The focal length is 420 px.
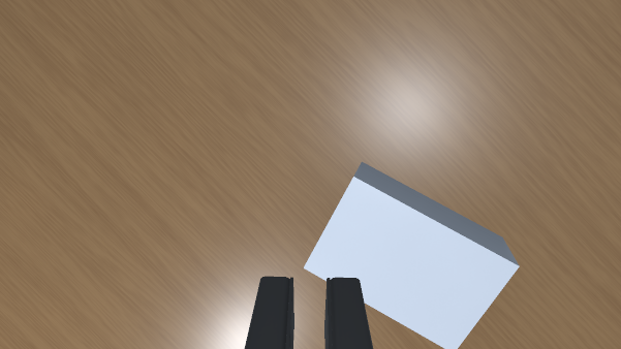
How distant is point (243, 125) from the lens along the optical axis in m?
0.23

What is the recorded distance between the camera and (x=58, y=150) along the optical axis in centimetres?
25.6

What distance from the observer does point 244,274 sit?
0.25 meters

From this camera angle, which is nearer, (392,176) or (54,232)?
(392,176)

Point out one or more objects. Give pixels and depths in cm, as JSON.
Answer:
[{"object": "block", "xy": [413, 257], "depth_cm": 18.6}]

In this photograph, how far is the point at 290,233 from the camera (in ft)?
0.77

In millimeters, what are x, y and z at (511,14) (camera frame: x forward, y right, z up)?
(186, 89, 71)

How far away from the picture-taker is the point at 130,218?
256 millimetres

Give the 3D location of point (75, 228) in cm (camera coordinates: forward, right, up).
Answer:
(26.7, -15.0, -3.5)

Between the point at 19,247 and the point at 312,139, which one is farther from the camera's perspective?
the point at 19,247

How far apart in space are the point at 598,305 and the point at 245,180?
19.1cm

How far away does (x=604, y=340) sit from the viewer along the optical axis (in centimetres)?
20.9

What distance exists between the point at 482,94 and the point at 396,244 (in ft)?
0.27

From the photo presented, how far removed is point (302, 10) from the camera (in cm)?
20.6

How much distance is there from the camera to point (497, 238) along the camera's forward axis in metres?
0.20

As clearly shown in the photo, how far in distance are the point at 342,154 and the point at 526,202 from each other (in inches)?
3.65

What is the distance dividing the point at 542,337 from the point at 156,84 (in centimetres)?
24.6
